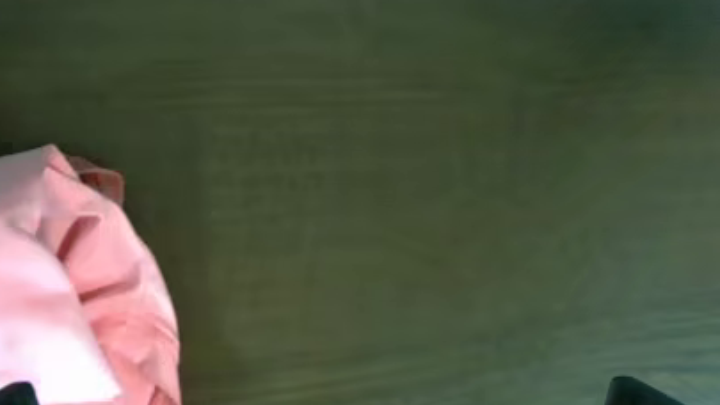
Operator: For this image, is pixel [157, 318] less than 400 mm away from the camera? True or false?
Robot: True
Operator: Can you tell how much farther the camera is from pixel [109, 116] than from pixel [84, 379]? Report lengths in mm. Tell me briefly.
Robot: Measured from the camera, pixel [109, 116] sits behind pixel [84, 379] by 87 mm.
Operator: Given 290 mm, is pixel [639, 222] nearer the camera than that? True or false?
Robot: False
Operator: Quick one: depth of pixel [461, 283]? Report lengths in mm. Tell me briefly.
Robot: Looking through the camera, pixel [461, 283] is about 344 mm away.
